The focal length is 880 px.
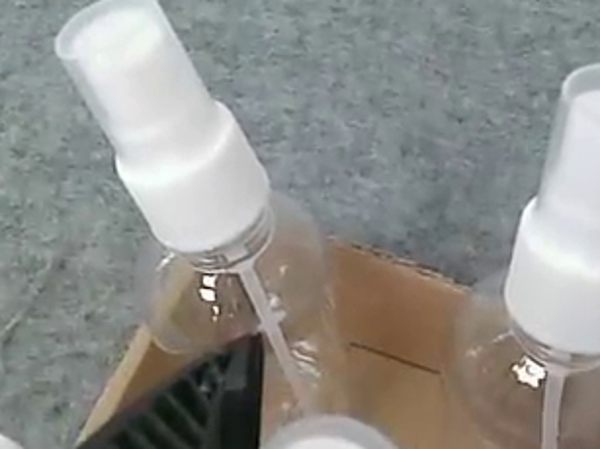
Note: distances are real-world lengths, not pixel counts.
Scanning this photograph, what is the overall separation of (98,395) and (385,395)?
0.116 m

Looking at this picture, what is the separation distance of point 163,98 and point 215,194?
28 millimetres

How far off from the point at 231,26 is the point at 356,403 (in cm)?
22.0

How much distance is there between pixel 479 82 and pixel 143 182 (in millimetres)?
259

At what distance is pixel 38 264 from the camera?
38.2 cm

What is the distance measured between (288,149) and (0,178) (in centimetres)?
13.1

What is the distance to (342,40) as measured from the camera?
17.41 inches

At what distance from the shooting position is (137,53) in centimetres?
17.7

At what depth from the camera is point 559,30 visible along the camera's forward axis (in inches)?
16.97

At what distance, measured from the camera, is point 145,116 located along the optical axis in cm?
18.8

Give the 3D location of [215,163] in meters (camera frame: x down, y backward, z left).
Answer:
(-0.014, -0.201, 0.019)

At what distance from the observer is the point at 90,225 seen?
0.391 meters

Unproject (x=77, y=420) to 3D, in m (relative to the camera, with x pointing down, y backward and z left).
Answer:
(0.074, -0.342, 0.084)

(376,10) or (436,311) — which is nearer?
(436,311)

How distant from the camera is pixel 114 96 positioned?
0.183m

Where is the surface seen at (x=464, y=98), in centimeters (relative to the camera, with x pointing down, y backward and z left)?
(-6.0, -41.6, -7.9)

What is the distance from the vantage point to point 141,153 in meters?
0.194

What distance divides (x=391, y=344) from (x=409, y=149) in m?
0.113

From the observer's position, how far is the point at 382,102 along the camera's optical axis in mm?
418
